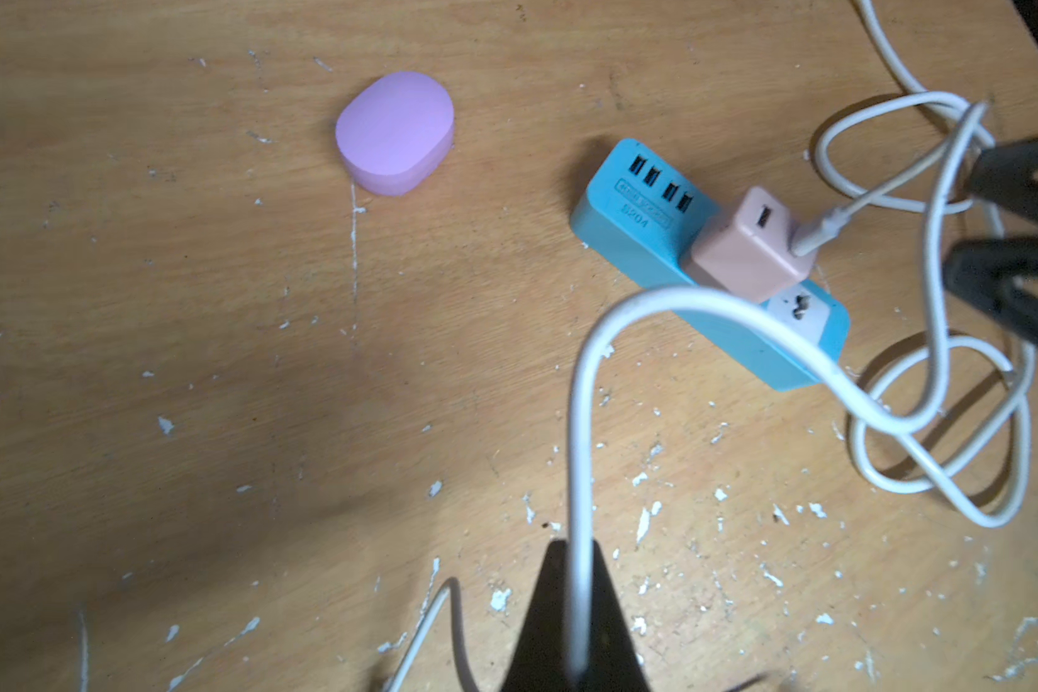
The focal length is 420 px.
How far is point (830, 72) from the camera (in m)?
0.33
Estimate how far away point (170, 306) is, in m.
0.18
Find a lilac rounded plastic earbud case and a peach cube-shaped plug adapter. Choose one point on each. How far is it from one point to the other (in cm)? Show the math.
Lilac rounded plastic earbud case: at (397, 133), depth: about 19.7 cm
Peach cube-shaped plug adapter: at (746, 251), depth: about 17.8 cm
Difference in the image plane: about 16.4 cm
Depth difference = 19.7 - 17.8 = 1.9 cm
Distance = sqrt(difference in the image plane^2 + depth difference^2) = sqrt(16.4^2 + 1.9^2) = 16.5 cm
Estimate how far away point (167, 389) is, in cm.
17.1
